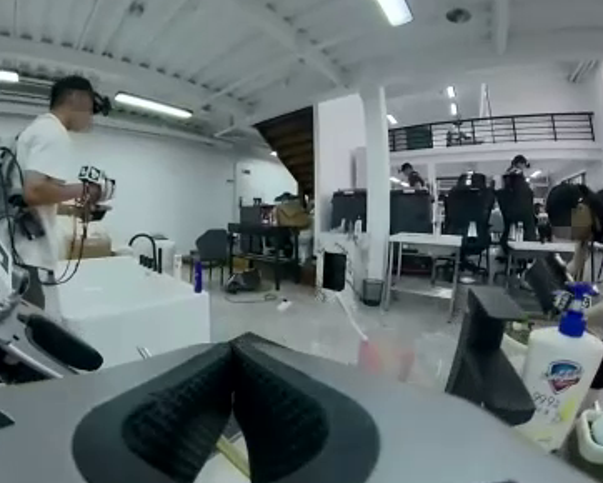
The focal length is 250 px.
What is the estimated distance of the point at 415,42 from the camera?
246.9cm

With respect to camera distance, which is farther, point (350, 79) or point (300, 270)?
point (300, 270)

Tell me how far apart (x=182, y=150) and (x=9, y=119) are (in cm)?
339.1

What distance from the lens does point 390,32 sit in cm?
231.6

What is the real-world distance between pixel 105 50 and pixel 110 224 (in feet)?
9.936

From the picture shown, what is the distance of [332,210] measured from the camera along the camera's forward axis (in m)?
3.850

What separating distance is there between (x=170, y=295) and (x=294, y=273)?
289.3 centimetres

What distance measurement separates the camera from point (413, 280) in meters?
3.269

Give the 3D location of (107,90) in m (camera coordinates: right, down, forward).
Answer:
(-2.955, -2.409, 2.769)

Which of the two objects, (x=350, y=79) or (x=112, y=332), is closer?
(x=112, y=332)

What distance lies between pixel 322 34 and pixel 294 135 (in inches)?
96.52

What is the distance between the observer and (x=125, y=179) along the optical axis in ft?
12.606

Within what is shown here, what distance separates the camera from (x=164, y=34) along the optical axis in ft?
6.325

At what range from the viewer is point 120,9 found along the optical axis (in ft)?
4.572

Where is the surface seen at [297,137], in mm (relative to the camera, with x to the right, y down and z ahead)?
(-22, -2041, 4776)

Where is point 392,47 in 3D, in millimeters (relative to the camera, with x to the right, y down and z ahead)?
(1229, -2269, 2598)

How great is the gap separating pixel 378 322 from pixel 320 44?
2.978 m

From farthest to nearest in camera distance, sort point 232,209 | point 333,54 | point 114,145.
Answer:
point 232,209 > point 114,145 > point 333,54

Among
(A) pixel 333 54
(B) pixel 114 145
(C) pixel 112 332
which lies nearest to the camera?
(C) pixel 112 332

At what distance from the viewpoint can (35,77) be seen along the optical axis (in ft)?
6.017

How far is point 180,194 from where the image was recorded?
15.728 feet

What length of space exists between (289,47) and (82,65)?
2489 millimetres

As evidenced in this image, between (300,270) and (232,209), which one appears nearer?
(300,270)
